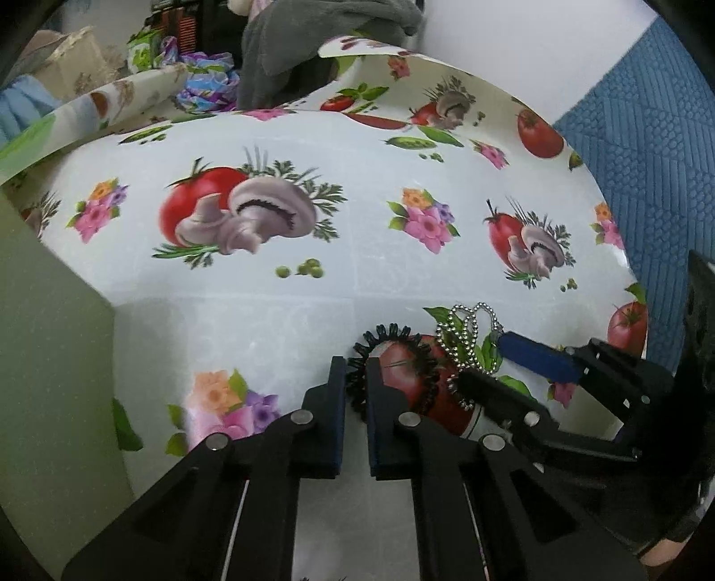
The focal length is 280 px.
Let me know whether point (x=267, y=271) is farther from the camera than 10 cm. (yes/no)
Yes.
